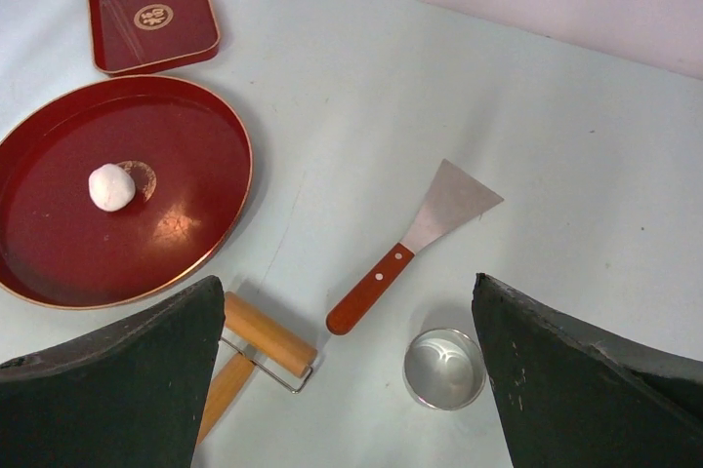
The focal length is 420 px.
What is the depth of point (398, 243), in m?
0.435
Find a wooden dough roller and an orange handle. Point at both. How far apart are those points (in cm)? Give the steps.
Wooden dough roller: at (280, 345), depth ≈ 37.3 cm
Orange handle: at (358, 301), depth ≈ 40.0 cm
Offset in the image plane ≈ 7.8 cm
Depth offset = 40.0 − 37.3 = 2.7 cm
Straight-line distance = √(offset in the image plane² + depth offset²) = √(7.8² + 2.7²) = 8.3 cm
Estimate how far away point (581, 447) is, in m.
0.080
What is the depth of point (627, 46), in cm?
56.6
